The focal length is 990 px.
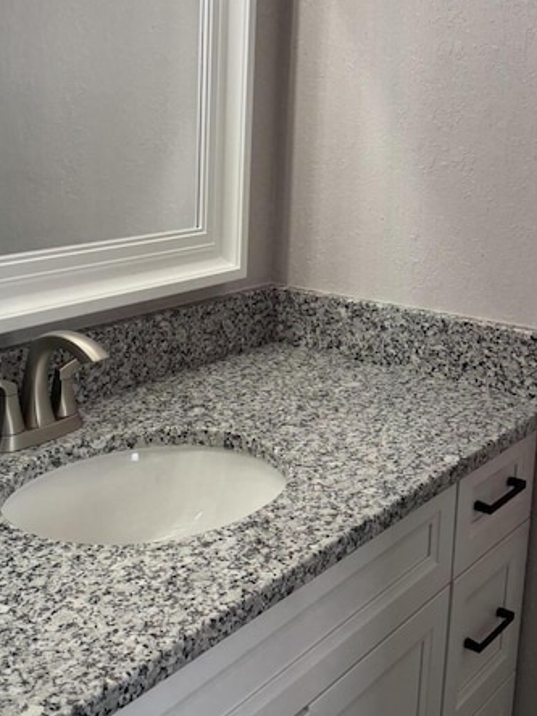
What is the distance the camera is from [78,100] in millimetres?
1445

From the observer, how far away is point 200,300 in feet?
5.65

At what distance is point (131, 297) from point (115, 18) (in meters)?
0.43

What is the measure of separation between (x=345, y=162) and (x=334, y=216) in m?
0.10

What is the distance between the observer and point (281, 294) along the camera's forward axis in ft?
6.16

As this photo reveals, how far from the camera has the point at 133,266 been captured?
1.56 metres

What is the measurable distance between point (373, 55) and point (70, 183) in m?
0.59

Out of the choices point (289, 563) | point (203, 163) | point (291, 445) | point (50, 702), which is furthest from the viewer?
point (203, 163)

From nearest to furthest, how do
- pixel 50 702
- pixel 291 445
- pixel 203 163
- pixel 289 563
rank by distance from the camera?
pixel 50 702, pixel 289 563, pixel 291 445, pixel 203 163

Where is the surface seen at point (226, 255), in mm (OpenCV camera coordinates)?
(-74, -181, 1731)

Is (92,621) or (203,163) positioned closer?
(92,621)

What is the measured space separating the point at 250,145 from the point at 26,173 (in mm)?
482

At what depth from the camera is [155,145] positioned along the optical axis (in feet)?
5.20

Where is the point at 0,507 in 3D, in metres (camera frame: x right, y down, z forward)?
(-0.32, 0.17, 1.16)

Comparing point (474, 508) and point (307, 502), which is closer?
point (307, 502)

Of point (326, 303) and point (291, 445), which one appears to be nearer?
point (291, 445)

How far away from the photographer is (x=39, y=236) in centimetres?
141

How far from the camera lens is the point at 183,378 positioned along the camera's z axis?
166 cm

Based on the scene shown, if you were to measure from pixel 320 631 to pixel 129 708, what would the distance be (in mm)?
332

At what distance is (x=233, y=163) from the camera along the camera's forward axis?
1700 millimetres

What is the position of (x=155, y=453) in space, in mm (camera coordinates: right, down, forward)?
(-162, 136, 1415)

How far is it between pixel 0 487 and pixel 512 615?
0.89 meters

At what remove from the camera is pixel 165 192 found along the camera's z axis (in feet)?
5.29
